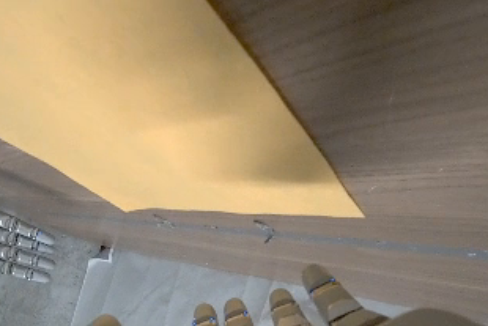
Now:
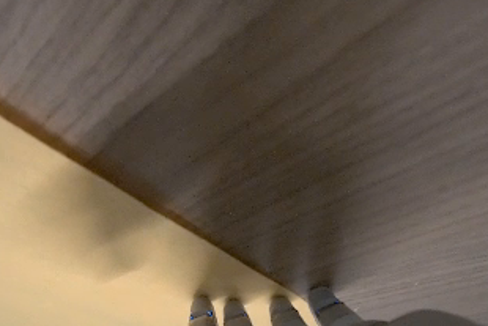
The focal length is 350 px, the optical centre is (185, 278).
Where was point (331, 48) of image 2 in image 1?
out of view
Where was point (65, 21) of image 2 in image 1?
out of view
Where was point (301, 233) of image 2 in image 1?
[348, 79]
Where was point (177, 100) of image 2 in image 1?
out of view
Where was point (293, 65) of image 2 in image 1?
out of view
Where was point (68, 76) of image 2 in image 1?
out of view
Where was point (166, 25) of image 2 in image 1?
out of view
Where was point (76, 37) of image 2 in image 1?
out of view
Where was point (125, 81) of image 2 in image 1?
out of view
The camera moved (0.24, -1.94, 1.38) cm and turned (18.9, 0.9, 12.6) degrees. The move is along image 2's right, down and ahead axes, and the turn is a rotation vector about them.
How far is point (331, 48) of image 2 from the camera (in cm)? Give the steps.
Same point in image 1: out of view, so can't triangulate
Depth ≈ 8.1 cm
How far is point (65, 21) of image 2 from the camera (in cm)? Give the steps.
Same point in image 1: out of view, so can't triangulate
Depth ≈ 8.1 cm
